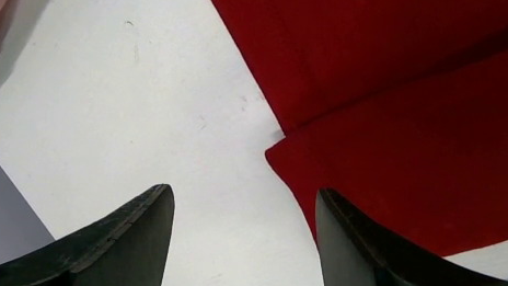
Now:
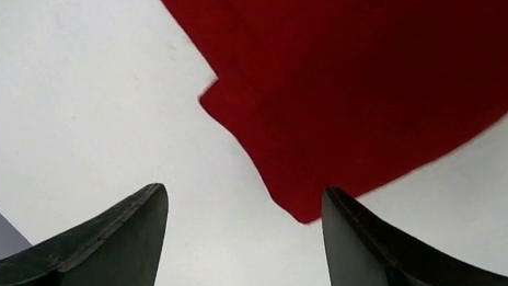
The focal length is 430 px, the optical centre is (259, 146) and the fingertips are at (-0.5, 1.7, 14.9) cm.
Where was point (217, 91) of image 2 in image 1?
[283, 148]
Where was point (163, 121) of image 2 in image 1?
[221, 162]
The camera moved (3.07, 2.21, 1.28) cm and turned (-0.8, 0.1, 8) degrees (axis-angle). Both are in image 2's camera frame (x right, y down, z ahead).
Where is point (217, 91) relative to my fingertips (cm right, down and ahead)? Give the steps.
Same point in image 1: (283, 148)
Lens distortion: small
With the camera's turn undone = (283, 148) rotated by (0.8, -0.1, -8) degrees = (282, 139)
Disparity in x = 282 - 217 = 65 px
Pixels from centre = 282 - 259 = 23 px
Depth = (focal length · move right - pixels from centre · move ahead) / disparity = (430 · 3.07 - 23 · 1.28) / 65 = (1320.1 - 29.44) / 65 = 1290.66 / 65 = 19.9 cm
Right of the camera = (x - centre x) · depth / focal length = (217 - 259) · 19.9 / 430 = -1.9 cm
Down from the camera = (y - centre y) · depth / focal length = (91 - 146) · 19.9 / 430 = -2.5 cm
From the fingertips = (right, down, depth) - fingertips = (-1.9, -2.5, 19.9) - (-0.5, 1.7, 14.9) = (-1.4, -4.2, 5.0) cm
Between the fingers? no
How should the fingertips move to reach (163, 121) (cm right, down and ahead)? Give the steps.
Same point in image 1: (221, 162)
Lens distortion: small
With the camera's turn undone = (221, 162) rotated by (0.8, -0.1, -8) degrees = (222, 161)
Disparity in x = 222 - 163 = 59 px
Pixels from centre = 222 - 259 = -37 px
Depth = (focal length · move right - pixels from centre · move ahead) / disparity = (430 · 3.07 - (-37) · 1.28) / 59 = (1320.1 - (-47.36)) / 59 = 1367.46 / 59 = 23.2 cm
Right of the camera = (x - centre x) · depth / focal length = (163 - 259) · 23.2 / 430 = -5.2 cm
Down from the camera = (y - centre y) · depth / focal length = (121 - 146) · 23.2 / 430 = -1.3 cm
From the fingertips = (right, down, depth) - fingertips = (-5.2, -1.3, 23.2) - (-0.5, 1.7, 14.9) = (-4.7, -3.0, 8.3) cm
Between the fingers? no
